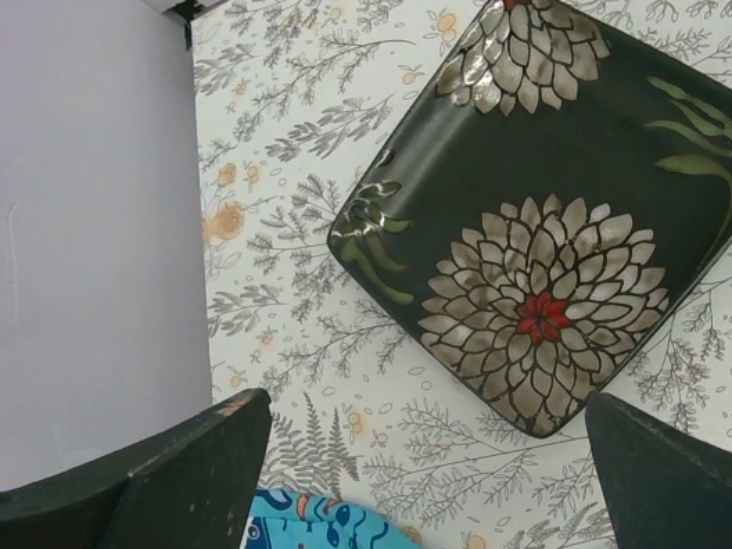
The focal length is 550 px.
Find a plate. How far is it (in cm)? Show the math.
Location: (569, 173)
Endpoints: (427, 348), (662, 54)
Size in pixels = sqrt((662 - 427)^2 + (348 - 54)^2) = 376 px
True size ≈ 19.4 cm
Distance from the camera = focal length * true size / size in pixels = 550 * 19.4 / 376 = 28.4 cm
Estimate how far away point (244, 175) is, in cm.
41.6
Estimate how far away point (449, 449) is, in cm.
32.6
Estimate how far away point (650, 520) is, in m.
0.108
